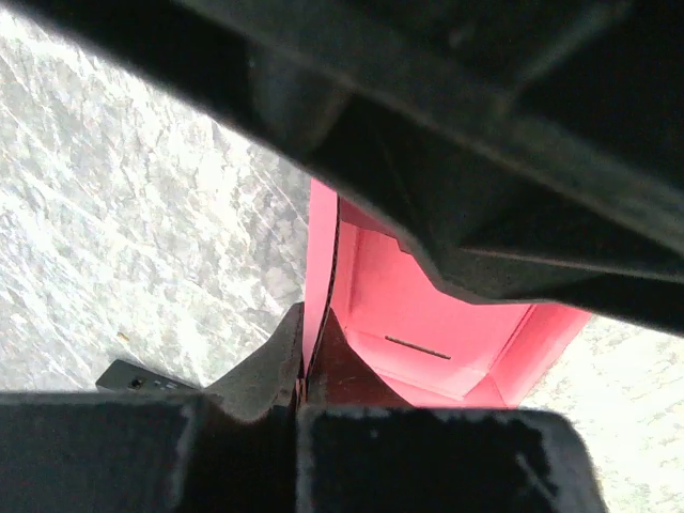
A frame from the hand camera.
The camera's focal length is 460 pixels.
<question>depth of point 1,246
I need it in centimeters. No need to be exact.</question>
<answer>32 centimeters</answer>
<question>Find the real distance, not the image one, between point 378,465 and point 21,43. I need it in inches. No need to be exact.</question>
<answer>10 inches</answer>
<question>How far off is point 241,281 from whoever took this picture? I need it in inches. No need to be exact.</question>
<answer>10 inches</answer>
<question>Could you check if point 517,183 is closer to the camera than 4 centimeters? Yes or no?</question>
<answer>No</answer>
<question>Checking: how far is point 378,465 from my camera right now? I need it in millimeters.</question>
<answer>31 millimeters</answer>
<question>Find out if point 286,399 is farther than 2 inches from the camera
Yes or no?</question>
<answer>Yes</answer>
